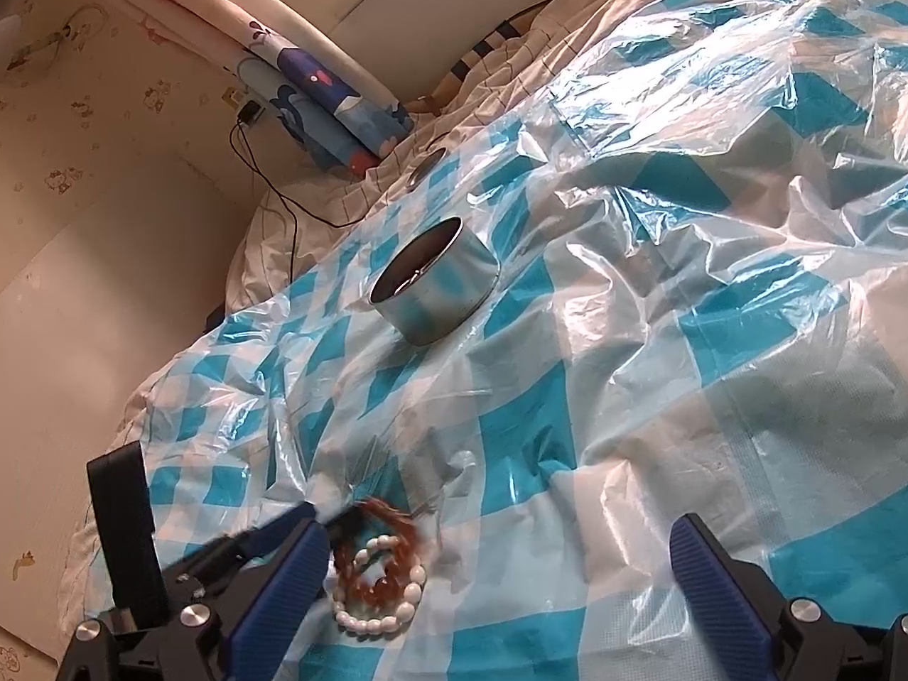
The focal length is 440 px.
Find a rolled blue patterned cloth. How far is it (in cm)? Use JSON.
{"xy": [327, 106], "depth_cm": 74.8}
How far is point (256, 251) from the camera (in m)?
0.80
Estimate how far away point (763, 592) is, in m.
0.07
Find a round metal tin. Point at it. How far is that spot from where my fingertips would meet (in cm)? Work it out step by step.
Where the fingertips would meet: pixel (504, 523), depth ≈ 12.9 cm
Round metal tin: pixel (438, 290), depth ≈ 30.3 cm
Ahead = object depth - fingertip depth = 30.3 - 12.9 = 17.4 cm
Right of the fingertips ≈ -4.6 cm
Down from the fingertips ≈ -11.7 cm
Distance = √(ahead² + right² + down²) = √(17.4² + (-4.6)² + (-11.7)²) = 21.5 cm
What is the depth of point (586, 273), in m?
0.22
